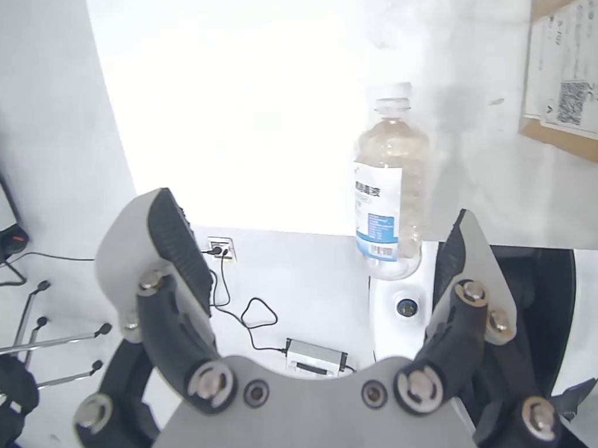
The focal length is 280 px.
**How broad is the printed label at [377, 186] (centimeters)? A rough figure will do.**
Close to 4 cm.

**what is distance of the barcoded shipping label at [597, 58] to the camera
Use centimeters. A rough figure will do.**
It's roughly 14 cm from the lens.

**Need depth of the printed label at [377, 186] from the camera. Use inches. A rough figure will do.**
The depth is 9 in.

